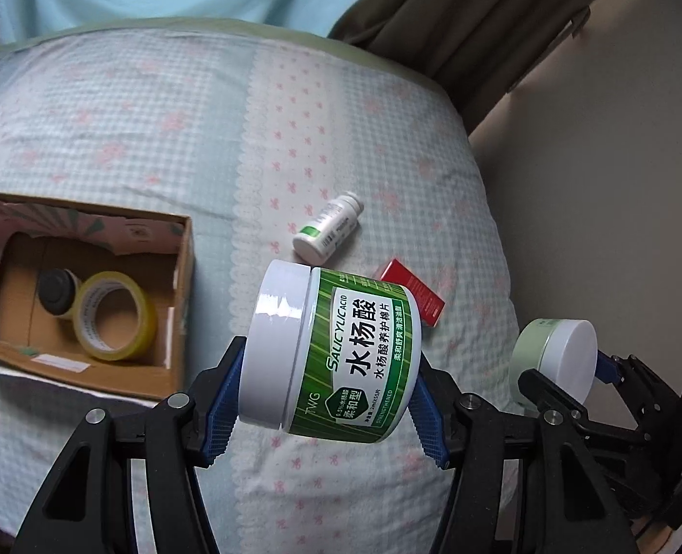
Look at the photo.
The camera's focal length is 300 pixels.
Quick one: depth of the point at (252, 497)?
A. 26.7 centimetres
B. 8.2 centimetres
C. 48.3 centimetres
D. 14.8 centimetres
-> A.
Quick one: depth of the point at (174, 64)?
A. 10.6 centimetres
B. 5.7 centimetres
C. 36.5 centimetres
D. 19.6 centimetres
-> C.
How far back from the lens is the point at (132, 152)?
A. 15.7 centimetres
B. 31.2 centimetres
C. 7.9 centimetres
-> B.
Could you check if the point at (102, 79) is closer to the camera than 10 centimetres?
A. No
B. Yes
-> A.
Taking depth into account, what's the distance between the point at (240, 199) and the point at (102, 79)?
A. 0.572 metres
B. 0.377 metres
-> B.
